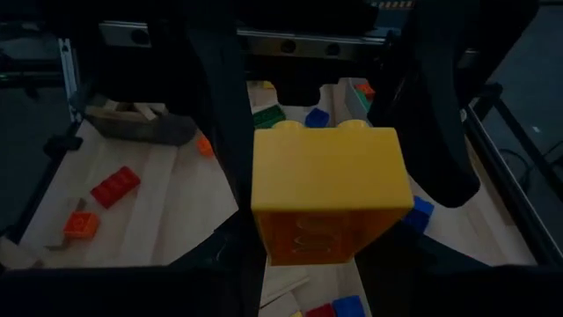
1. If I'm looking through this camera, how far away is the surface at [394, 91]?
11.6 centimetres
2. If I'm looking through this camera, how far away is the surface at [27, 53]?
65.4 centimetres
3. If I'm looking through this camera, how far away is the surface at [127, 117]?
47.9 centimetres
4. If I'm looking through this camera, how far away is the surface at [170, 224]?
42.0 centimetres
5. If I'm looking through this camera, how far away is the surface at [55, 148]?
50.5 centimetres
